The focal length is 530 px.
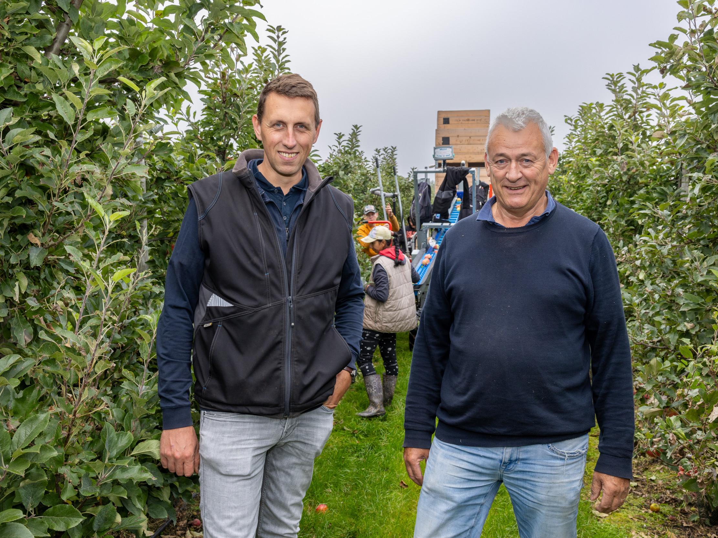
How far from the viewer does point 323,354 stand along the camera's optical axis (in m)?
2.07

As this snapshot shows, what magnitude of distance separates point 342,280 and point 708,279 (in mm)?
2095

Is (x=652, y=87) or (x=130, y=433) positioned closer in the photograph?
(x=130, y=433)

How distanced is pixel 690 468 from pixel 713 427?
0.76 ft

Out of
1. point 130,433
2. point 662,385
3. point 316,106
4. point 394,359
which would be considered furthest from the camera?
point 394,359

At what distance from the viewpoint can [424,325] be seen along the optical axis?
7.05 feet

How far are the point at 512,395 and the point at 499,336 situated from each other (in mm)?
207

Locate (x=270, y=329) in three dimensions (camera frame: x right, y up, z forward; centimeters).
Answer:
(-32, -22, 192)

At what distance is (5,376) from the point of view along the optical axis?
1606 mm

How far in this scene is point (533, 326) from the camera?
1832mm

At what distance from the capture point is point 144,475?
5.35ft

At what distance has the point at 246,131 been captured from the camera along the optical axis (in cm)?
415

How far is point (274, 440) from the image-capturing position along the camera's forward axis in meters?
2.00

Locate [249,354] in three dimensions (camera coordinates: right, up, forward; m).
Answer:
(-0.40, -0.31, 1.90)

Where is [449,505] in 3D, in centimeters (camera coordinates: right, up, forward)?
(33, -85, 192)

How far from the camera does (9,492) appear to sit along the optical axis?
137cm

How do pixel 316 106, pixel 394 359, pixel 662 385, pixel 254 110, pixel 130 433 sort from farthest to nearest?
pixel 394 359, pixel 254 110, pixel 662 385, pixel 316 106, pixel 130 433

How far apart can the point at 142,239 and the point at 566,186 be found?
890 centimetres

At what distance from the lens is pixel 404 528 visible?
3.42 metres

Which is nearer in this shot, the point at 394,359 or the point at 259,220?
the point at 259,220

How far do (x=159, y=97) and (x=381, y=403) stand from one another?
3.97m

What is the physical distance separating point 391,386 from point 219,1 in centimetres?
424
